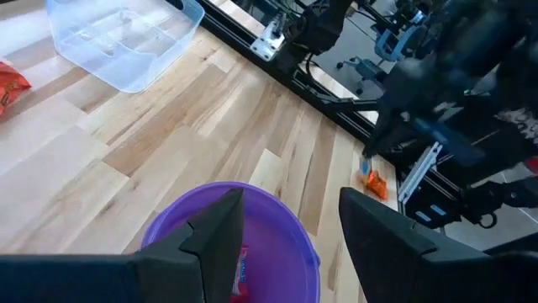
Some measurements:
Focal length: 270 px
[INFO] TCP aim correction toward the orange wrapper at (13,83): Left: 29.5 centimetres, up: 2.6 centimetres.
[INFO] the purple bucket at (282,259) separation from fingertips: 19.5 centimetres.
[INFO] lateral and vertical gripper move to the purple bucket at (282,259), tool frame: Right: 0.2 centimetres, down: 14.4 centimetres.
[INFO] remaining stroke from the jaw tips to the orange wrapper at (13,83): 20.9 centimetres.
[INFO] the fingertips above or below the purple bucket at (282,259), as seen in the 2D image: Above.
